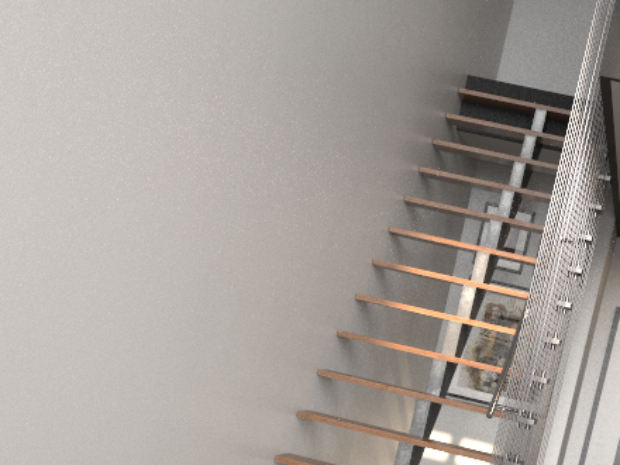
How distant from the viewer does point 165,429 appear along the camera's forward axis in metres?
4.62

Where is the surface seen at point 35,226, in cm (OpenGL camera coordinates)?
(-72, 0, -348)

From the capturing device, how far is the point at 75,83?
3.57 meters

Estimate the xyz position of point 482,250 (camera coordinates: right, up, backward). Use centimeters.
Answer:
(102, -9, -739)

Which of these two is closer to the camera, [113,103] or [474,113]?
[113,103]

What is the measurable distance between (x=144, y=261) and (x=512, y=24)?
6670mm

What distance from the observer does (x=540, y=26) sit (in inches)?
401

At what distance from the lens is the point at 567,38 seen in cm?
1013

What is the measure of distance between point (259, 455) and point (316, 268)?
973 mm

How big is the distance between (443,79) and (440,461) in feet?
10.9

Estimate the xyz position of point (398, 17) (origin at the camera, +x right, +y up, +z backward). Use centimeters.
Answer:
(47, 109, -680)

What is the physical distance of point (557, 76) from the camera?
1011cm

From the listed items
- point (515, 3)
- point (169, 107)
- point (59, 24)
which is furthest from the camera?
point (515, 3)

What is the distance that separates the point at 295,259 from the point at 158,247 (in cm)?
160

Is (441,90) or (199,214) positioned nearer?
(199,214)

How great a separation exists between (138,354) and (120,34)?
1070 mm

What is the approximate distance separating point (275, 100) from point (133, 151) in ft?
4.20

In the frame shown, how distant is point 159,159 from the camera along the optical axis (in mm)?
4183

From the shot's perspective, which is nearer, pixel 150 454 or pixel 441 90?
pixel 150 454

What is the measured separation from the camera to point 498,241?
762cm

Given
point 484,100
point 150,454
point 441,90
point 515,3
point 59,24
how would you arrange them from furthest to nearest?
point 515,3
point 484,100
point 441,90
point 150,454
point 59,24

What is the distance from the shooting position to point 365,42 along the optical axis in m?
6.29

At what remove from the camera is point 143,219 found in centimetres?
413
